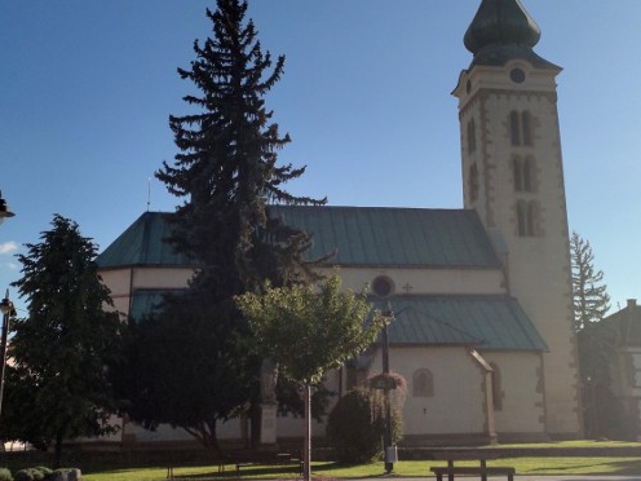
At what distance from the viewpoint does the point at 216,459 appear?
31.4m

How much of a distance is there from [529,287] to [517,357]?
5.93 meters

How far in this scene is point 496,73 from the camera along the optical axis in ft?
152

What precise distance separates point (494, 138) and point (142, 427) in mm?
27071

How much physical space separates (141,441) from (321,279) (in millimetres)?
12341

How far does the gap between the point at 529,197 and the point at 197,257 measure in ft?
74.3

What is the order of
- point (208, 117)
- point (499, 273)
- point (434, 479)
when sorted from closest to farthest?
point (434, 479) → point (208, 117) → point (499, 273)

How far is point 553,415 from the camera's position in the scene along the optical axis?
138ft

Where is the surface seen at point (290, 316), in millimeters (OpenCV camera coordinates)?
(-841, 2123, 20566)

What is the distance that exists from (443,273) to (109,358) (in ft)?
67.6

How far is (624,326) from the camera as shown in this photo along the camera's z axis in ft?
198

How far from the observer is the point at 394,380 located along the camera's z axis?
91.5ft

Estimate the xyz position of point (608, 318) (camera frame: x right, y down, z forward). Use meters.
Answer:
(25.95, 7.05, 64.83)

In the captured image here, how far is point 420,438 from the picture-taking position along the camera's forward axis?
3592 cm

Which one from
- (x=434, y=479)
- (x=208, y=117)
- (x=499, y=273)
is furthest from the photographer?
(x=499, y=273)

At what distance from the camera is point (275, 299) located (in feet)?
71.2

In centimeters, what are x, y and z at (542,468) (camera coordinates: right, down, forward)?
(835, 859, 2710)

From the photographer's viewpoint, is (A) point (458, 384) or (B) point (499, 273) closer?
(A) point (458, 384)

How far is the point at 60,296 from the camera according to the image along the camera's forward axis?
3188 centimetres

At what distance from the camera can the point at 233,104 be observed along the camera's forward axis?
33754 millimetres

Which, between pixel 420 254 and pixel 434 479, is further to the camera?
pixel 420 254

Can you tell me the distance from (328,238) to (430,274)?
671 cm

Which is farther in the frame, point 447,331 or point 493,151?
point 493,151
